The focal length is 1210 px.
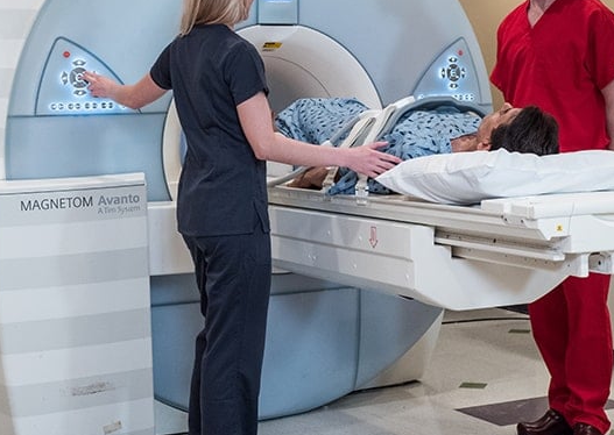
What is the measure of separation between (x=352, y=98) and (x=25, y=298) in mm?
1184

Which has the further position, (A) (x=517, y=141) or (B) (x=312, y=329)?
(B) (x=312, y=329)

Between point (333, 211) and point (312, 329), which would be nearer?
point (333, 211)

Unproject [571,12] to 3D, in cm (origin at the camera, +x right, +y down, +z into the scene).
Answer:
(71, -55, 324)

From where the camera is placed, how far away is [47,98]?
3.31 metres

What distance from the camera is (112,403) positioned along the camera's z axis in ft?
10.5

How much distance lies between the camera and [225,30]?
2739 mm

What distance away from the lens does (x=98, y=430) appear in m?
3.19

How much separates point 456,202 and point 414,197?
0.12 meters

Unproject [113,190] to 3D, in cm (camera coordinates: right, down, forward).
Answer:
(-51, -7, 316)

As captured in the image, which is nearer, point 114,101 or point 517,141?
point 517,141

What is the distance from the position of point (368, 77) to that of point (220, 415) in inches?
54.1

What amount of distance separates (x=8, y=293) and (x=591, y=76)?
5.37 feet

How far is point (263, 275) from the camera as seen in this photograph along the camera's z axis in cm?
277

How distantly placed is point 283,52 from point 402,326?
940mm

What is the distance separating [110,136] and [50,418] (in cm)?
79

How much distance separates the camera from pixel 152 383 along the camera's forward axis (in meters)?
3.27

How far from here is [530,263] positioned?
247 centimetres

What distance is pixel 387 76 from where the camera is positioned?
12.4 feet

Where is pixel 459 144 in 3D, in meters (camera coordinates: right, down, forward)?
(0.38, -0.18, 2.98)

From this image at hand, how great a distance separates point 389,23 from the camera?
3768mm
